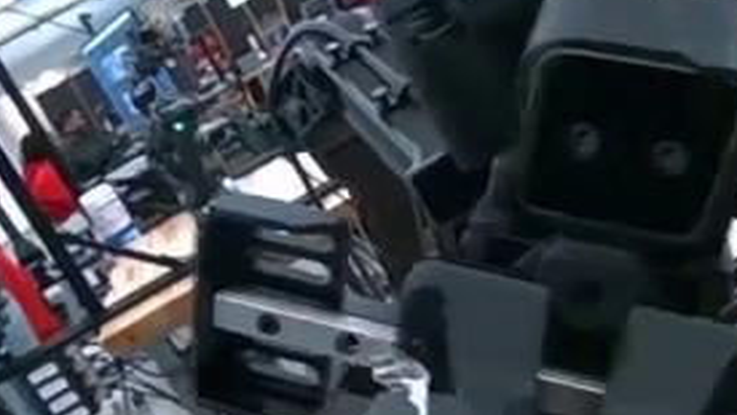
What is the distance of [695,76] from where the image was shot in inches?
7.20

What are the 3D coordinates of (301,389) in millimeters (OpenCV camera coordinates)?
(-17, 48, 223)

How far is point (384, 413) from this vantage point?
0.311 feet

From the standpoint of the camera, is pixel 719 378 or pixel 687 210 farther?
pixel 687 210

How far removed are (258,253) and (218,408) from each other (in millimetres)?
42

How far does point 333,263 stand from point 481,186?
7.2 cm

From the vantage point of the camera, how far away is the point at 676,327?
173 millimetres

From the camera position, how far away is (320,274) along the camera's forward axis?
0.715 feet

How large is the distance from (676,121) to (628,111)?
1.0cm

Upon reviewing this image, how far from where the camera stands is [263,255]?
0.219m

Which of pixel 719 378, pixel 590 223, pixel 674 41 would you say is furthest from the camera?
pixel 590 223

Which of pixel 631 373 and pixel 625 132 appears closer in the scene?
pixel 631 373

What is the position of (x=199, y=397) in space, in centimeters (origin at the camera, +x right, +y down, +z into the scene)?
(-4.3, 4.9, 21.8)

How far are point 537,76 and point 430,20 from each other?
7.2cm

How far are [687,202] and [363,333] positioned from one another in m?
0.080

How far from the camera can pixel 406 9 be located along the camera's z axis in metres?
0.260

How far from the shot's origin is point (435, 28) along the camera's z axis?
0.259 m

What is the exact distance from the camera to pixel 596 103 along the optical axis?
192 millimetres

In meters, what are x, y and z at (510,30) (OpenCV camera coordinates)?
(0.040, -0.050, 0.254)

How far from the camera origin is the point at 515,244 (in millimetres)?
210

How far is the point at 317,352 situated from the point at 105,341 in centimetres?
182.4

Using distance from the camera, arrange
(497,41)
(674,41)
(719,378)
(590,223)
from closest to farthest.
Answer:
(719,378) → (674,41) → (590,223) → (497,41)
